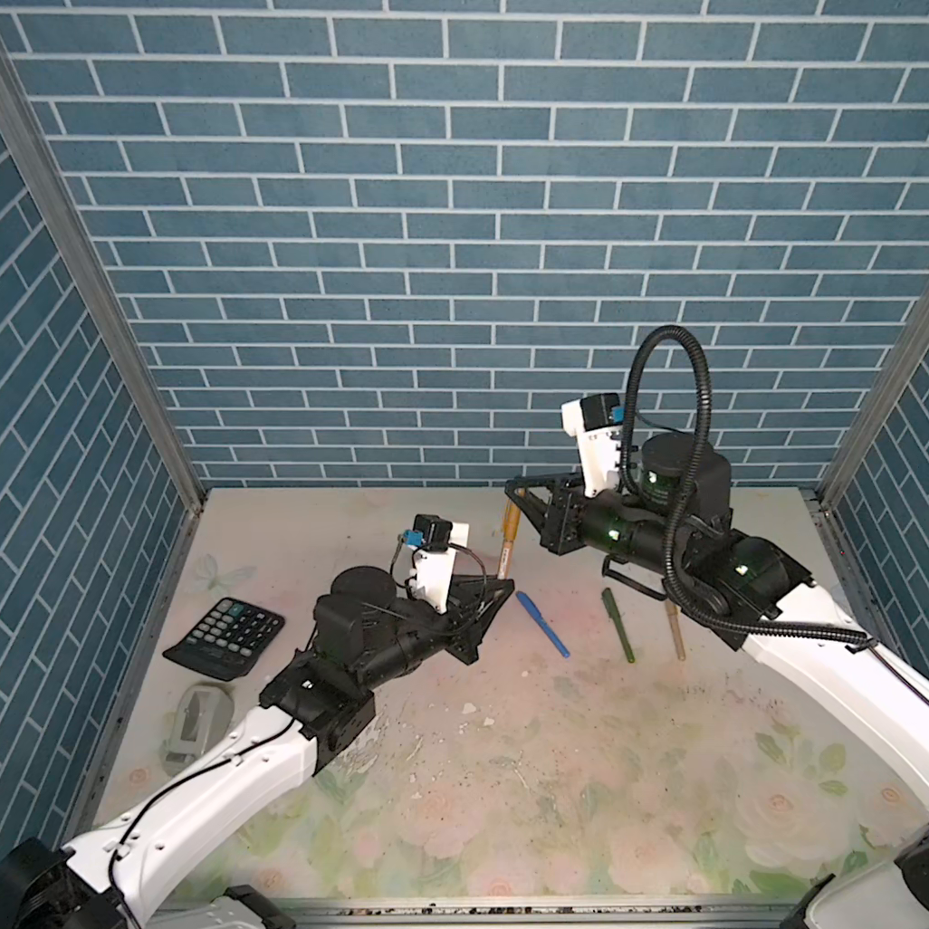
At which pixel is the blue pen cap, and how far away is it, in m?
(527, 603), 1.078 m
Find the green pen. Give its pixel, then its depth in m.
(626, 639), 1.035 m
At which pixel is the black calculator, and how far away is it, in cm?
(227, 642), 100.6 cm
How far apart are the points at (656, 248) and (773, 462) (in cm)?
49.3
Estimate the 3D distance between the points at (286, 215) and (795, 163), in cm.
65.7
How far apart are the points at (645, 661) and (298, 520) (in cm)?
65.6
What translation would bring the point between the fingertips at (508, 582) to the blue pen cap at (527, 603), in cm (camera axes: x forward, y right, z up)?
34.5, 4.1, -4.9
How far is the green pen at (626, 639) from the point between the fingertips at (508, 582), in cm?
37.1
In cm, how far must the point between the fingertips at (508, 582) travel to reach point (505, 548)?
4.5
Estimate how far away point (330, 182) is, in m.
0.852
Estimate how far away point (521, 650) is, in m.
1.027
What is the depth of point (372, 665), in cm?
61.8
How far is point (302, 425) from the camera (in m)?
1.151
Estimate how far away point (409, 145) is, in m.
0.818
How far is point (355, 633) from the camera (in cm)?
56.2
